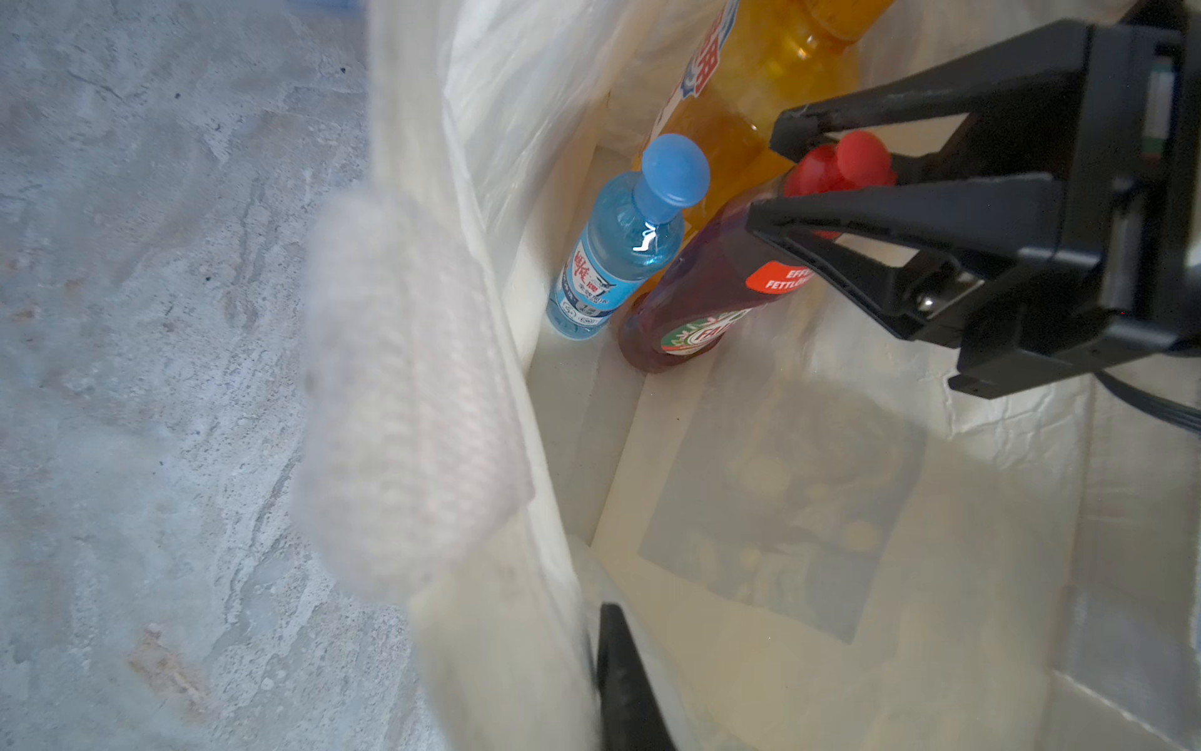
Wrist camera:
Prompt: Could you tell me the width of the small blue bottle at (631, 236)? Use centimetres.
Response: 4.7 centimetres

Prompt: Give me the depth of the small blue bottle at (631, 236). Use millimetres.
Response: 203 millimetres

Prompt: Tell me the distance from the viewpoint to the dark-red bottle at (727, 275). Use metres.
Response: 0.186 metres

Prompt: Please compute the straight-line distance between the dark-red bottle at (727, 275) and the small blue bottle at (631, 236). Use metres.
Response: 0.049 metres

